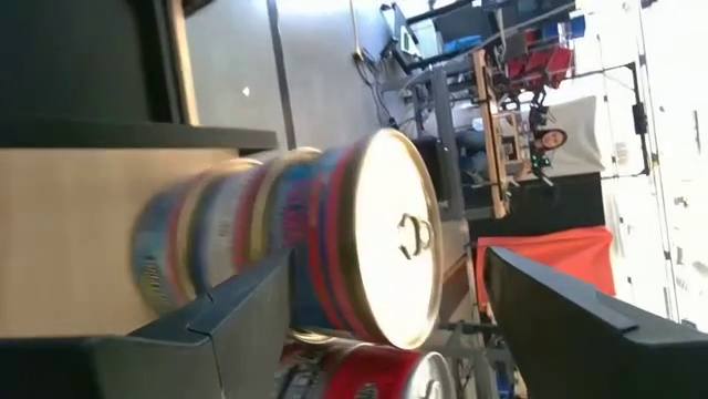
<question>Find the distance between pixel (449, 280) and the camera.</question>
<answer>Depth: 3951mm.</answer>
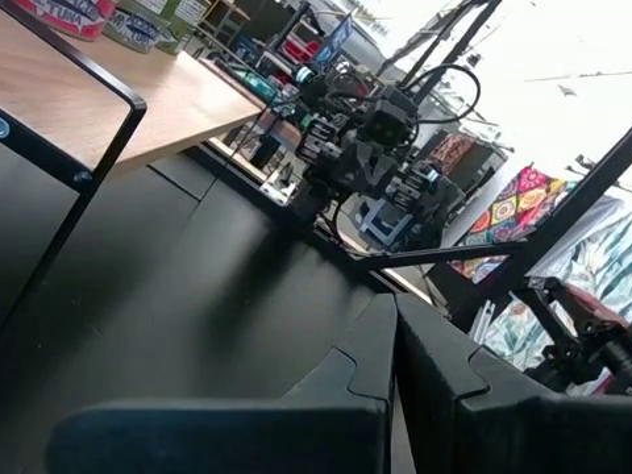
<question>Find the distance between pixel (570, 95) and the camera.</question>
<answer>Depth: 3717mm.</answer>
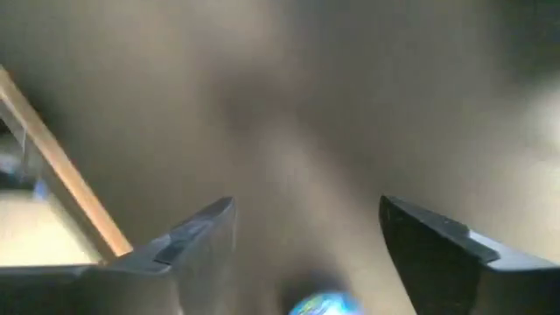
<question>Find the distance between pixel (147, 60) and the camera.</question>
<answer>Depth: 224mm.</answer>
